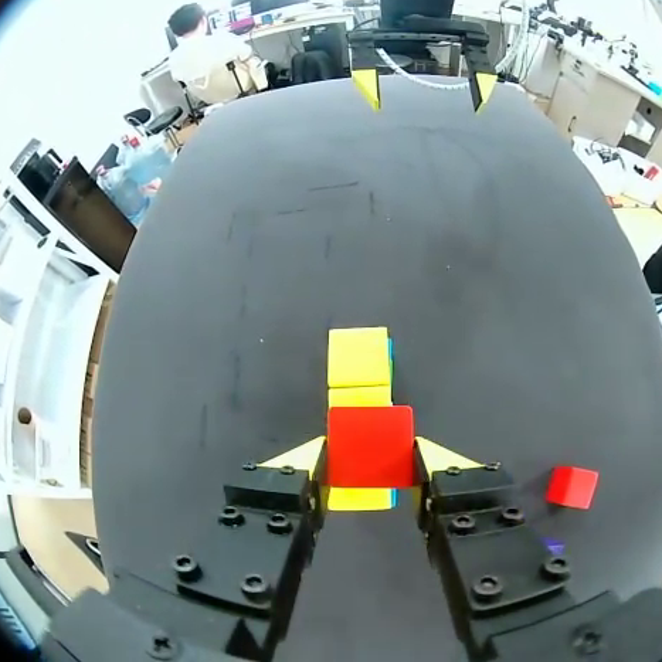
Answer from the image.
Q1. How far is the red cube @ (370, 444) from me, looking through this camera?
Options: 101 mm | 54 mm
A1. 101 mm

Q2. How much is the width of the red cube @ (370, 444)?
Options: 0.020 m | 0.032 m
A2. 0.032 m

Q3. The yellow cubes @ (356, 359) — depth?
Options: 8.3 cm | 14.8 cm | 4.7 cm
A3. 14.8 cm

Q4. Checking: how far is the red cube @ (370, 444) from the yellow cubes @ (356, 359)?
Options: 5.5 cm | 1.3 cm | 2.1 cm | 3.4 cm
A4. 5.5 cm

